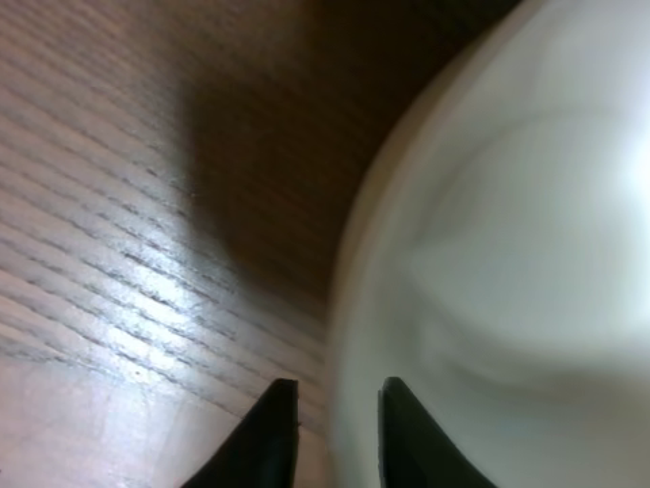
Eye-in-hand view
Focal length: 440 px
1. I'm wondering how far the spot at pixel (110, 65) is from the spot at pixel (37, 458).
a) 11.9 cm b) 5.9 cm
a) 11.9 cm
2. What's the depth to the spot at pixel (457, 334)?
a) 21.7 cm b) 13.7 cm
b) 13.7 cm
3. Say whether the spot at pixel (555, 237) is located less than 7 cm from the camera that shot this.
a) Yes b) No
b) No
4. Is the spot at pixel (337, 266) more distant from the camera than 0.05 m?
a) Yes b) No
a) Yes
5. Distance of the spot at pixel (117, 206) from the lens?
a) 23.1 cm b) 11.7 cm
b) 11.7 cm
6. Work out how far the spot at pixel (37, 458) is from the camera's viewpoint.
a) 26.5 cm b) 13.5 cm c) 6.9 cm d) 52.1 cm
b) 13.5 cm
